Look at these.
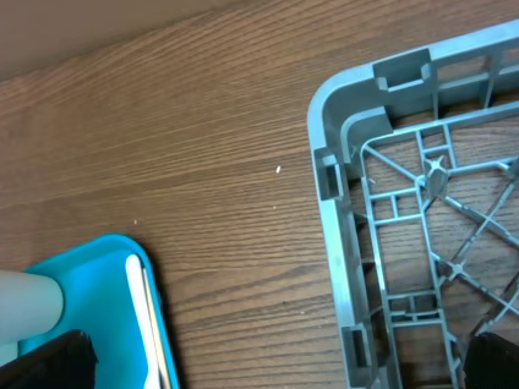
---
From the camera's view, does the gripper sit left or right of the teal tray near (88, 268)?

right

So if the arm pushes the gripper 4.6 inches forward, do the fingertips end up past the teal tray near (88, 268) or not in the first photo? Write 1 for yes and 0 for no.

0

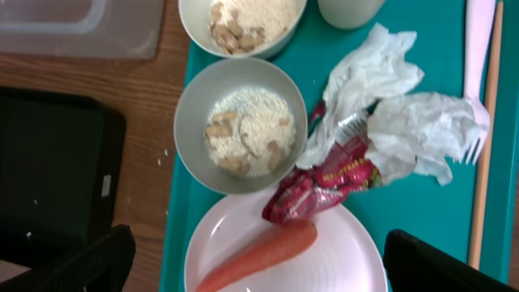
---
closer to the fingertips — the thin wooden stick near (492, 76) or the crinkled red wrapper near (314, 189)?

the crinkled red wrapper

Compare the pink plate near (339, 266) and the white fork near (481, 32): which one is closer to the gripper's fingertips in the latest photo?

the pink plate

